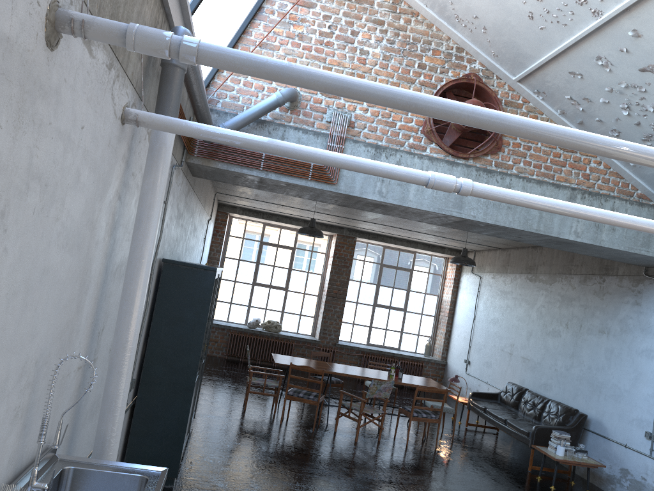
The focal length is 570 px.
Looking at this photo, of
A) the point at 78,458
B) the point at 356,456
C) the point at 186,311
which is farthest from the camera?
the point at 356,456

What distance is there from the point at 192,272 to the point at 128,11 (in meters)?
3.31

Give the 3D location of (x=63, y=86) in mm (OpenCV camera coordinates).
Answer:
(-1064, -641, 2288)

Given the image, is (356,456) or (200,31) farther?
(356,456)

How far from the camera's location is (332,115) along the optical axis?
684 cm

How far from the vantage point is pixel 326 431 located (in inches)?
358

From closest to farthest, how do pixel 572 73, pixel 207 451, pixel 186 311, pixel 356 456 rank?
1. pixel 186 311
2. pixel 572 73
3. pixel 207 451
4. pixel 356 456

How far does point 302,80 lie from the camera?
7.14 feet

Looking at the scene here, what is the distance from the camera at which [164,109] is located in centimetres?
357

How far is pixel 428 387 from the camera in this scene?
9216 millimetres

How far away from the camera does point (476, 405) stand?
1097cm

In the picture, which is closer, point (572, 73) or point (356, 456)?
point (572, 73)

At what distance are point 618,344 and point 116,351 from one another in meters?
8.00

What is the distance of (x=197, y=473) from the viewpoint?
20.7 ft

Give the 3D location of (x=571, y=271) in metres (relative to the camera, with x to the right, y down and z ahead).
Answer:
(4.52, 0.48, 10.46)

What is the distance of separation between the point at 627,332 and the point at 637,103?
4096mm

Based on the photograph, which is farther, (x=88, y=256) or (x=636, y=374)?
(x=636, y=374)

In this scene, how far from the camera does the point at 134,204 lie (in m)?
4.11

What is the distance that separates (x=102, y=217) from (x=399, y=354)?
1277cm

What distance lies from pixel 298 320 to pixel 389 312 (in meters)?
2.59

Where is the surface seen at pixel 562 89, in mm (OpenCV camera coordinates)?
(2782, -1833, 6676)

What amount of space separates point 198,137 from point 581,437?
28.3 ft

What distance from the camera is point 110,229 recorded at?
3542 mm
